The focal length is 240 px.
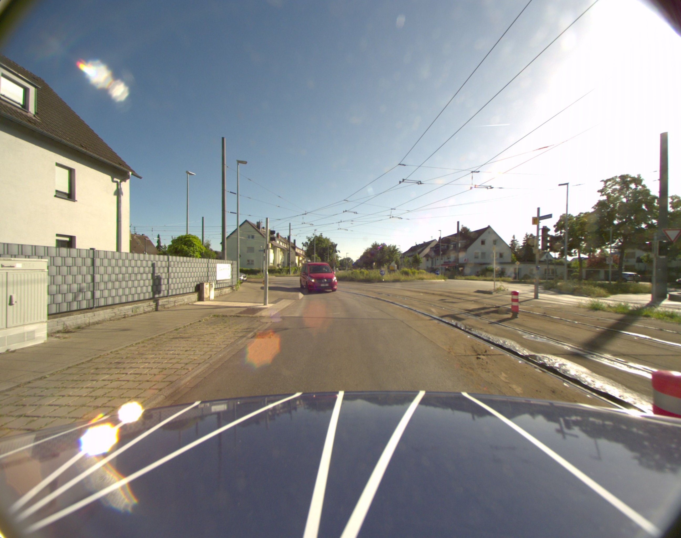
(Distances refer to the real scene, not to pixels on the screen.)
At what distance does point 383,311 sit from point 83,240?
13840 millimetres

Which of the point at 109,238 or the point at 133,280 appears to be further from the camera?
the point at 109,238

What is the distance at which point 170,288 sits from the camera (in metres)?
8.54

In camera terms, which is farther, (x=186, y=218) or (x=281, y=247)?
(x=281, y=247)

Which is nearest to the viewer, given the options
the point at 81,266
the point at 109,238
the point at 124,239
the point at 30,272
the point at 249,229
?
the point at 30,272

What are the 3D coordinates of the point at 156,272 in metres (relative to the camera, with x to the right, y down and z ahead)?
(-6.11, 0.04, 7.88)

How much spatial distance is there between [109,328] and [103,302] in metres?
0.69

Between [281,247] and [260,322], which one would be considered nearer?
[260,322]

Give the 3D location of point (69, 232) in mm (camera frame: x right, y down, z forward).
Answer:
(-11780, -1697, 10354)

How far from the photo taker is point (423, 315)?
822 centimetres

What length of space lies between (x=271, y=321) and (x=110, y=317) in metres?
4.06

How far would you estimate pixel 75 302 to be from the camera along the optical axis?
549 centimetres

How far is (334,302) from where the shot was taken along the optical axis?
11.6m

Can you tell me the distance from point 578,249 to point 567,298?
3724 cm

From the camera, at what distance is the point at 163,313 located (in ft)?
26.6

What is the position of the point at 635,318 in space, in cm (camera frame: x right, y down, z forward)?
(935, 148, 761)

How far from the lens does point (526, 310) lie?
9.28 m

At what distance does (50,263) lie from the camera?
500cm

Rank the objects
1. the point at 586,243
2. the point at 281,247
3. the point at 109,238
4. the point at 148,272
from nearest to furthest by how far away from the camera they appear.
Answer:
the point at 148,272
the point at 109,238
the point at 586,243
the point at 281,247

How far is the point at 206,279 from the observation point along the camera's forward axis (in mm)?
10772

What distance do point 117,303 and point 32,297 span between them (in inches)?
89.9

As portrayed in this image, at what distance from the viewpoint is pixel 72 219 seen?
34.4 feet

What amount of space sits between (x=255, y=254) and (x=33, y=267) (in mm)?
49839
